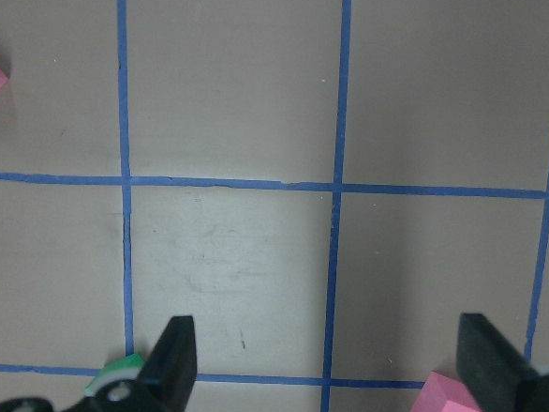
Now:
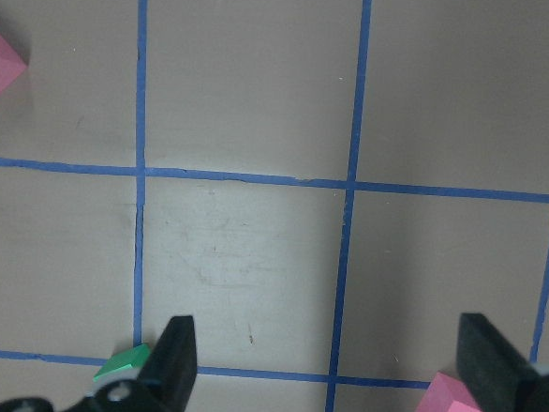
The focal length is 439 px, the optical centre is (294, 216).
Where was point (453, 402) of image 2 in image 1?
[447, 401]
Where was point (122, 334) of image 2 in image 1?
[114, 344]
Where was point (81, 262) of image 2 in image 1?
[70, 273]
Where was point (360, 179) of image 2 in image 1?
[346, 181]
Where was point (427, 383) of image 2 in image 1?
[421, 383]
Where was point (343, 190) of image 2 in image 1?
[330, 193]
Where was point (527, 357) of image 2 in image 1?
[523, 355]
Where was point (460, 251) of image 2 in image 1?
[450, 249]
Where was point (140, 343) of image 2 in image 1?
[132, 353]
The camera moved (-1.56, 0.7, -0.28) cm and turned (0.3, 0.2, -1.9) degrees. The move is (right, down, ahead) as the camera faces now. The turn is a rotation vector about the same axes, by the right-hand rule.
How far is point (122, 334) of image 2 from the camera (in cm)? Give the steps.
In image 1: (114, 344)
Lens distortion: small
Corrected for the turn = (114, 344) rotated by (-0.3, -0.2, 1.9) degrees = (108, 341)
Shift in x = 108 - 122 = -14 px
Pixels from centre = 108 - 294 = -186 px
Depth = (focal length * move right - pixels from centre * move ahead) / shift = (439 * (-1.56) - (-186) * (-0.28)) / (-14) = (-684.84 - 52.08) / (-14) = -736.92 / (-14) = 52.6 cm
